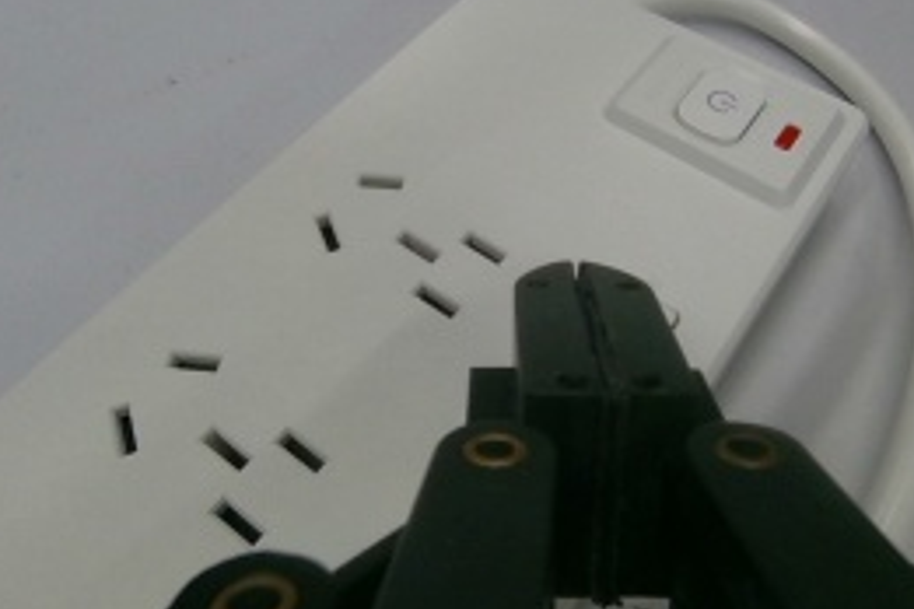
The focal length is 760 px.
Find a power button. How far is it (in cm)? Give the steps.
Location: (719, 106)
Edges: (690, 88), (753, 119)
Span in pixels = sqrt((753 - 690)**2 + (119 - 88)**2) = 70 px
True span ~ 1.3 cm
Distance from the camera = focal length * true span / span in pixels = 760 * 1.3 / 70 = 14.1 cm
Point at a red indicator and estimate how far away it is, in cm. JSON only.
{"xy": [789, 138], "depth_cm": 13.9}
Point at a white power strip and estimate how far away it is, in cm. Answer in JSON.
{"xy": [330, 341], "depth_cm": 11.9}
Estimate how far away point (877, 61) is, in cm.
18.7
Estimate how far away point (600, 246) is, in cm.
12.9
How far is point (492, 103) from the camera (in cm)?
14.5
